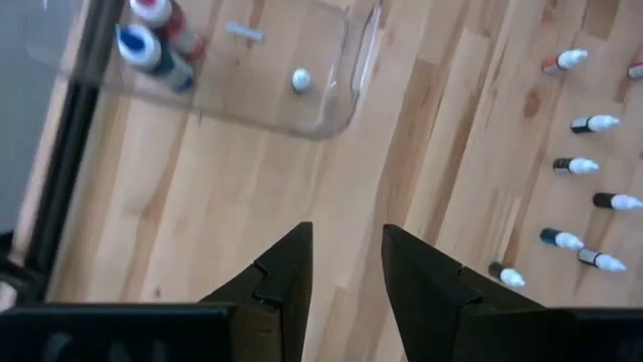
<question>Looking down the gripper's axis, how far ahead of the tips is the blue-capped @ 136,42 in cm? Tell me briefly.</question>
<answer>Looks like 17.0 centimetres.</answer>
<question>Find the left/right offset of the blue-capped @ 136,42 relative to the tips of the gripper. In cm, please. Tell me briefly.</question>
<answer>Roughly 15.4 centimetres to the left.</answer>
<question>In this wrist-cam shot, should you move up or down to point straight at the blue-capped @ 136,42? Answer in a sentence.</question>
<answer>That's a move up.</answer>
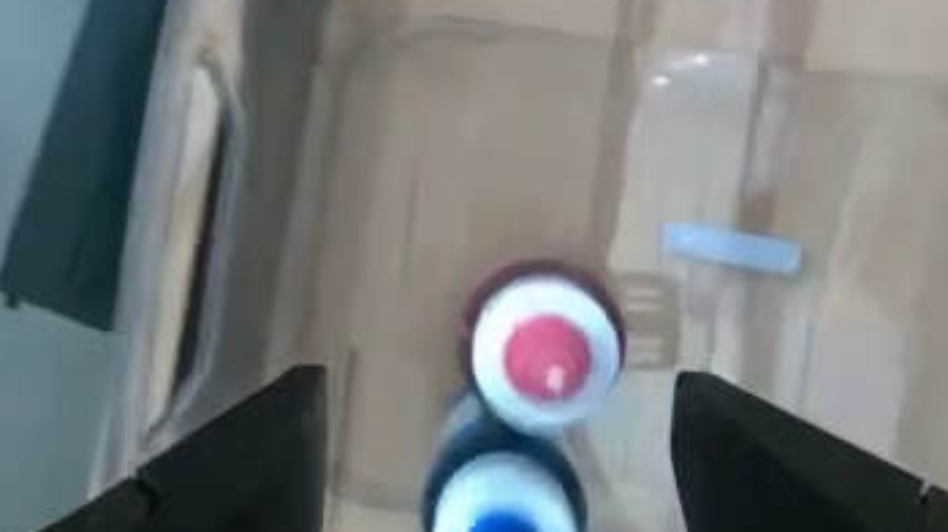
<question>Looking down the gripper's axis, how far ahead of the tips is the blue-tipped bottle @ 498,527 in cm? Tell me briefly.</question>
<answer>Looks like 3.5 centimetres.</answer>
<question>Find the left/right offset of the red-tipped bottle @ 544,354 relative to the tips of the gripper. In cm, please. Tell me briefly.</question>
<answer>Roughly 0.9 centimetres to the right.</answer>
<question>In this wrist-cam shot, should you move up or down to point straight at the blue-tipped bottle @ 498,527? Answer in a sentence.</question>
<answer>That's a move down.</answer>
